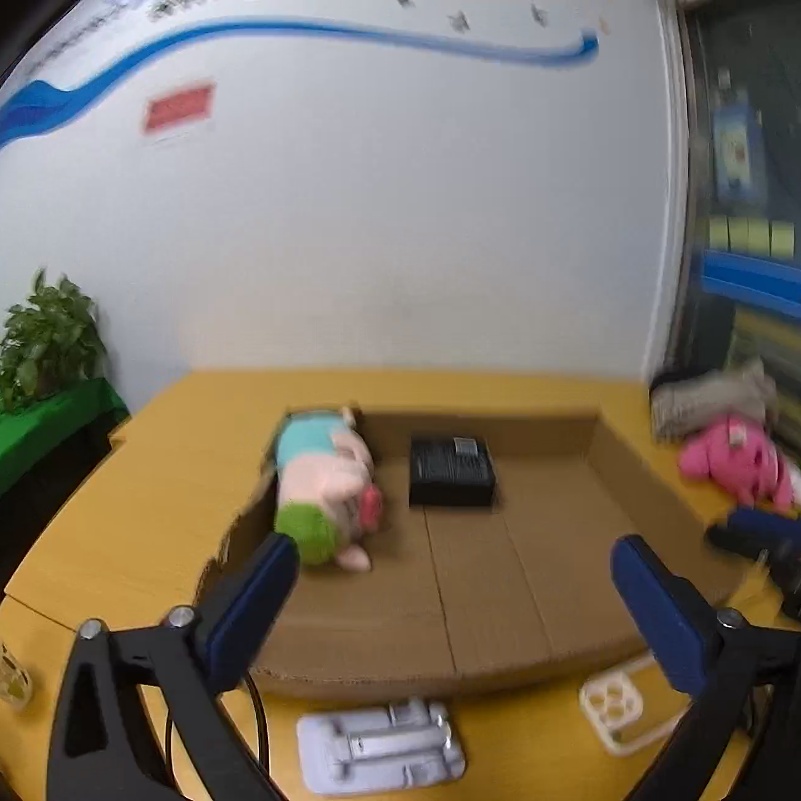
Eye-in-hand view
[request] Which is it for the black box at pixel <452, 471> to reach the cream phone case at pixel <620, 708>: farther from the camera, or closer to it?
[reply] closer
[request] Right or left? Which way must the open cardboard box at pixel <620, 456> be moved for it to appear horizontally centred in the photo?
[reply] left
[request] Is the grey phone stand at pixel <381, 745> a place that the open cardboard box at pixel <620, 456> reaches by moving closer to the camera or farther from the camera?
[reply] closer
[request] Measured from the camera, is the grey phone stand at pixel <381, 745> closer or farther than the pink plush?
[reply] closer
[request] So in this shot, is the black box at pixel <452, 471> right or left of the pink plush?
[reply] left
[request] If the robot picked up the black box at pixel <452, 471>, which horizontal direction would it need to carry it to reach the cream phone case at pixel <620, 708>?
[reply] right
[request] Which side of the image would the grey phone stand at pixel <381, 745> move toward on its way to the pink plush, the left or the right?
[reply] right
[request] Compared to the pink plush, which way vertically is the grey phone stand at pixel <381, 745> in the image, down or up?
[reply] down
